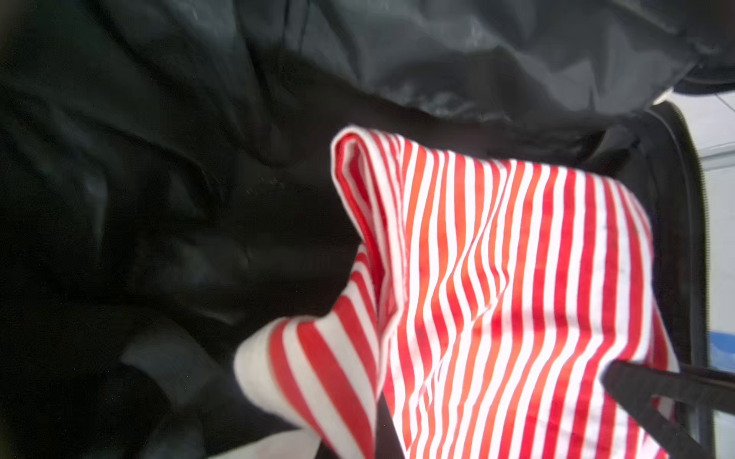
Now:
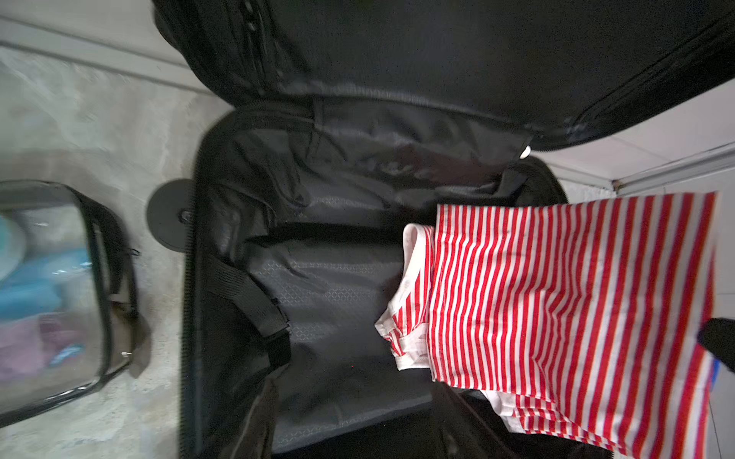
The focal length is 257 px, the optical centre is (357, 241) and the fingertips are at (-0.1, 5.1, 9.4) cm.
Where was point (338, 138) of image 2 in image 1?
[352, 13]
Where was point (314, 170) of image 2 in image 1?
[295, 91]
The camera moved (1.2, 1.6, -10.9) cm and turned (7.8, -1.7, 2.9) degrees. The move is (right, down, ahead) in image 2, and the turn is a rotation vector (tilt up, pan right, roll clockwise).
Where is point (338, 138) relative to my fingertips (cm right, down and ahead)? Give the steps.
In image 1: (352, 13)
Lens distortion: small
With the camera's turn undone = (352, 13) rotated by (-7.8, 1.7, -2.9) degrees = (350, 70)
Parallax in y = 70 - 138 = -68 px
Pixels from centre = 70 - 241 = -171 px
Depth = (focal length * move down - pixels from centre * move ahead) / parallax = (257 * 1.6 - (-171) * (-10.9)) / (-68) = (411.2 - 1863.9) / (-68) = -1452.7 / (-68) = 21.4 cm
Right of the camera: about -1.5 cm
Down from the camera: about -8.0 cm
Offset = (right, down, depth) - fingertips = (-1.5, -8.0, 21.4) - (-0.1, 5.1, 9.4) = (-1.4, -13.1, 12.0) cm
Would closing now pinch that exact spot? no
